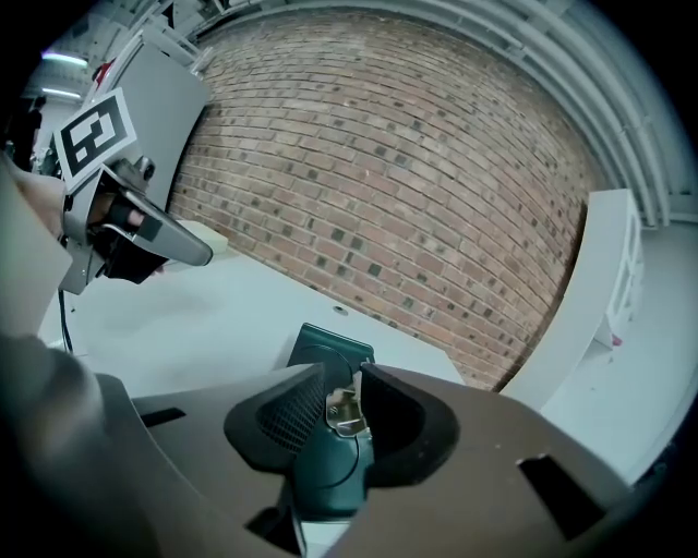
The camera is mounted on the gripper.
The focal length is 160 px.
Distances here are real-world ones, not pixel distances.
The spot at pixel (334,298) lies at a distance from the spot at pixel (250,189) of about 59.2 cm.
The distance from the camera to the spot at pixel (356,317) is 57.7 cm.
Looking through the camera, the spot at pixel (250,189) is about 59.0 cm away.
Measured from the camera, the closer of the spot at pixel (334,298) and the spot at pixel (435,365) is the spot at pixel (435,365).
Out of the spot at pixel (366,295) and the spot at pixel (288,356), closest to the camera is the spot at pixel (288,356).
